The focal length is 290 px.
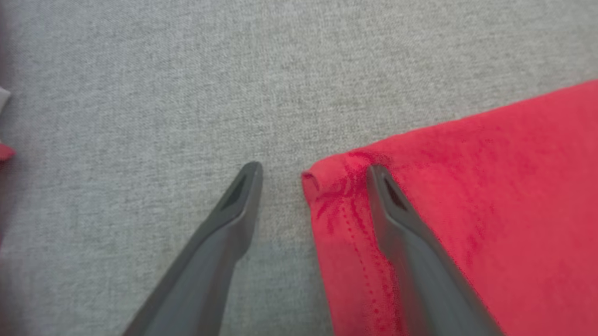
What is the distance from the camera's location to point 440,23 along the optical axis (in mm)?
110

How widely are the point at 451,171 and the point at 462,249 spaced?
26mm

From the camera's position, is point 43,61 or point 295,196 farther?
point 43,61

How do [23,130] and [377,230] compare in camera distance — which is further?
[23,130]

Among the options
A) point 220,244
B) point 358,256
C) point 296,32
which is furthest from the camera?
point 296,32

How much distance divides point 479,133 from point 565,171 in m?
0.031

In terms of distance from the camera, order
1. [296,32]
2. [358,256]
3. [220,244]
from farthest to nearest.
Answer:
[296,32], [358,256], [220,244]

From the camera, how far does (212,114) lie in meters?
0.109

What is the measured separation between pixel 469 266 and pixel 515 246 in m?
0.017

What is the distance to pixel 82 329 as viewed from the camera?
0.095 meters

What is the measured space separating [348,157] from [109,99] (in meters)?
0.099

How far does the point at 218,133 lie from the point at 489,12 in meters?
0.119

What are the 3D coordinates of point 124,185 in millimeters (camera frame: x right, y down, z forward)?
(-64, 6, 105)

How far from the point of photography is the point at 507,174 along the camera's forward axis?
0.308 feet

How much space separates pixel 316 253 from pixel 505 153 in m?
0.073

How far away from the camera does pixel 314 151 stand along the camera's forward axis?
0.333ft

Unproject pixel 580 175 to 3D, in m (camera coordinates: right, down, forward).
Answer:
(0.095, 0.003, 0.091)

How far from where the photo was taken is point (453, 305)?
0.189 ft

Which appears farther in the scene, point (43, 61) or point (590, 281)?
point (43, 61)

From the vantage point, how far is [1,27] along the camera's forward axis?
0.441ft

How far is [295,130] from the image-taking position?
0.104 metres

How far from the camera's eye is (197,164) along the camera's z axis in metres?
0.105

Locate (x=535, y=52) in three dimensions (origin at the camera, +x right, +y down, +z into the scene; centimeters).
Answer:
(9.1, -4.5, 10.4)
